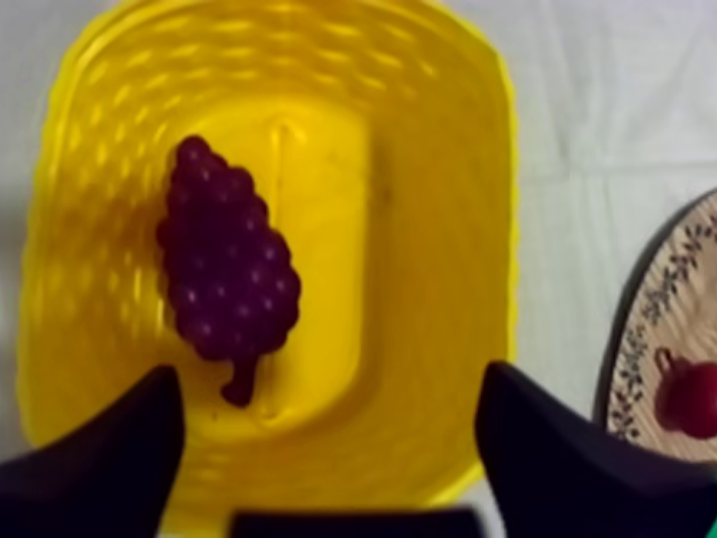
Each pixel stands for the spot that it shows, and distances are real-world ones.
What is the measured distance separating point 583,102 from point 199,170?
24.9cm

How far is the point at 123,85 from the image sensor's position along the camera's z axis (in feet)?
0.787

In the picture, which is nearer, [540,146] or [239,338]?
[239,338]

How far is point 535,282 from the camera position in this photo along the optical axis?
32.3cm

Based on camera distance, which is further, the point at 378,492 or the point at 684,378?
the point at 684,378

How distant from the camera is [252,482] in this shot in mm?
244

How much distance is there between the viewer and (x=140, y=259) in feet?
0.927

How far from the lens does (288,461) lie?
0.268m

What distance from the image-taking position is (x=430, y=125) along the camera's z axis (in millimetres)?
269

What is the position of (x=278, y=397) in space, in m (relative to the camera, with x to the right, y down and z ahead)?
(-0.044, 0.071, 0.299)

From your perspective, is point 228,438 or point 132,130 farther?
point 228,438

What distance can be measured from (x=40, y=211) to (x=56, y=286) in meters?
0.034

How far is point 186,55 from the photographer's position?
251 mm

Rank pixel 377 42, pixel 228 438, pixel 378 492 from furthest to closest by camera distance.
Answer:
1. pixel 228 438
2. pixel 377 42
3. pixel 378 492

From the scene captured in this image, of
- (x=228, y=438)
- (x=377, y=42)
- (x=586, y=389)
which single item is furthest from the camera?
(x=586, y=389)

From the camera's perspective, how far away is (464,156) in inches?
9.50

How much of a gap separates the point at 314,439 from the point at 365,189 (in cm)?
14.2

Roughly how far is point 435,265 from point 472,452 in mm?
97

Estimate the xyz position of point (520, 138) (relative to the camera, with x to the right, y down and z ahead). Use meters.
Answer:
(0.102, -0.082, 0.330)

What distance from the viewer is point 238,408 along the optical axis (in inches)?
11.63

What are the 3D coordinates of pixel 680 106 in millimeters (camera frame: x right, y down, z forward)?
(240, -119, 346)

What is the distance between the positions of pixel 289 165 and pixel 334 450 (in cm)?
15.8

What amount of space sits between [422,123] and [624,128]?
0.539 ft
